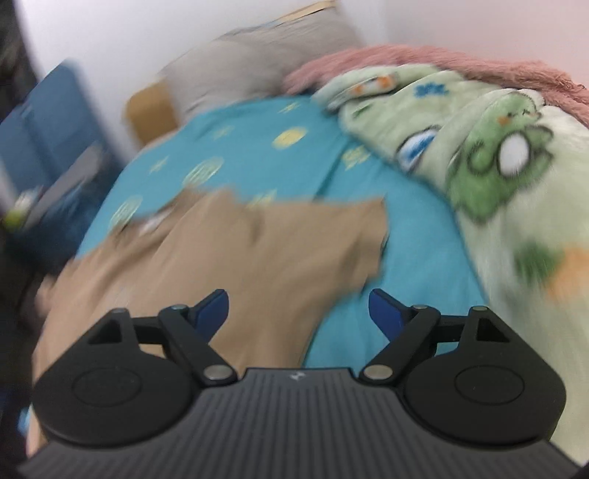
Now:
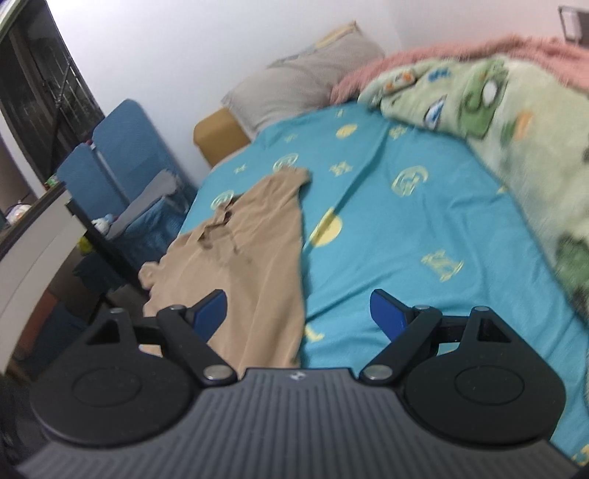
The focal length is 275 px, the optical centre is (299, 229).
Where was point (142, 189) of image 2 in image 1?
[69, 165]
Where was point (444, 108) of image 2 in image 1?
[431, 148]
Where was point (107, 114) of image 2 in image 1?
[42, 78]
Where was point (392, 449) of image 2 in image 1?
on the gripper
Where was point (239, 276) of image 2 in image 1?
hidden
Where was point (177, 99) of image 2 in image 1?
[114, 66]
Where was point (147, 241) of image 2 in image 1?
[63, 232]
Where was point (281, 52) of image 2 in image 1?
[239, 21]
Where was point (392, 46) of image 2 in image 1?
[373, 35]
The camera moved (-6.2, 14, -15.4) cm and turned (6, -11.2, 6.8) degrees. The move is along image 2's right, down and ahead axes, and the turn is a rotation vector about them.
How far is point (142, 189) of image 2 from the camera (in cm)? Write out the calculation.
Match in image 1: (69, 165)
Lens distortion: too large to triangulate
Depth ≈ 130.8 cm
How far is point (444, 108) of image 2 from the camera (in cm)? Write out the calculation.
Match in image 1: (431, 148)
Lens distortion: too large to triangulate
Depth ≈ 45.6 cm
